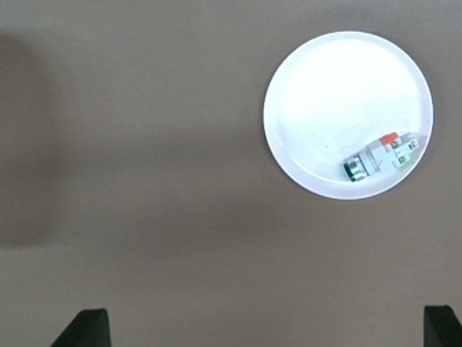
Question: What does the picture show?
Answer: A round white plate holding a small white and grey device with an orange part sits on a plain greyish-brown surface, with dark gripper tips at the bottom corners.

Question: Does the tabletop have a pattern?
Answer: No, plain greyish-brown

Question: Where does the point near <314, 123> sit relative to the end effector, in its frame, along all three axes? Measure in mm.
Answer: 27 mm to the right, 11 mm up and 420 mm forward.

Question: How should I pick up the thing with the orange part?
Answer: Grip it gently across its narrow body and lift it straight up so the dish beneath isn't dragged.

